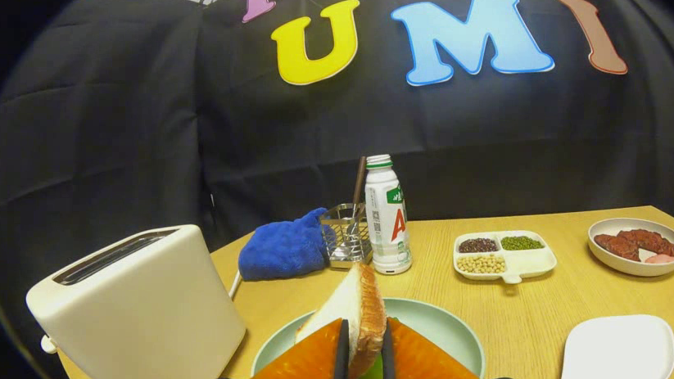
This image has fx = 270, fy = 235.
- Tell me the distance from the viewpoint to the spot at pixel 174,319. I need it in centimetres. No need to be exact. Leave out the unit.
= 18
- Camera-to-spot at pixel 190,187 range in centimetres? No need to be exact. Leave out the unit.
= 96
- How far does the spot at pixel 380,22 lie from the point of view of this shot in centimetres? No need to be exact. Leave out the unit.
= 57
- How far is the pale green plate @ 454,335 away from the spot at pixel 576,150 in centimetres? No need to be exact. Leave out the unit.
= 54
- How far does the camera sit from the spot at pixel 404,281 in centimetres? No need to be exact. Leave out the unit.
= 37
